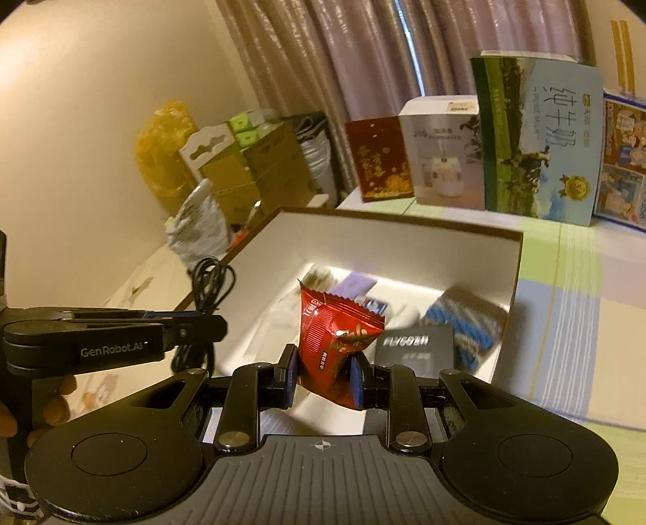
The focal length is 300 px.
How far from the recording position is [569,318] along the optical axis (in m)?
0.28

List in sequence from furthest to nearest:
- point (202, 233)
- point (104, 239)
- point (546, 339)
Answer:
point (104, 239) > point (202, 233) > point (546, 339)

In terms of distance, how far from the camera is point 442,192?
1.623 ft

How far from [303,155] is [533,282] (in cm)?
118.5

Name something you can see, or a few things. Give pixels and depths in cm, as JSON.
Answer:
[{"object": "black card", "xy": [412, 349], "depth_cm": 27.2}, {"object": "blue striped pack", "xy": [468, 323], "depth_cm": 30.7}, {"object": "red snack packet", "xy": [333, 335], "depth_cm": 12.3}, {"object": "checked table", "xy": [573, 323], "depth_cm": 27.3}]

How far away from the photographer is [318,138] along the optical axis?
4.305ft

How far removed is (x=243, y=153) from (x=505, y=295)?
3.124ft

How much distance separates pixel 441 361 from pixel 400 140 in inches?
15.63

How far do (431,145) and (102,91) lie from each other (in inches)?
59.44

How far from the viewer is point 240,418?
0.07 m

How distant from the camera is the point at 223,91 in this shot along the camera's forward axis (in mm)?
1452

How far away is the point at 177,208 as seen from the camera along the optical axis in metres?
1.39

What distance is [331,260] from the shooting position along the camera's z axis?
470mm

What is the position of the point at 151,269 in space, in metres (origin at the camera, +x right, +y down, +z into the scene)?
(-0.859, -0.040, 1.330)

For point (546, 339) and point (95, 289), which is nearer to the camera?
point (546, 339)

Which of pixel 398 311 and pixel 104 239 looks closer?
pixel 398 311

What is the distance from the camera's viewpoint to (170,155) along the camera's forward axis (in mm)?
1178

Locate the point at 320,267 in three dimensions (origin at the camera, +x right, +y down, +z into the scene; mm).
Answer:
(-5, -15, 461)
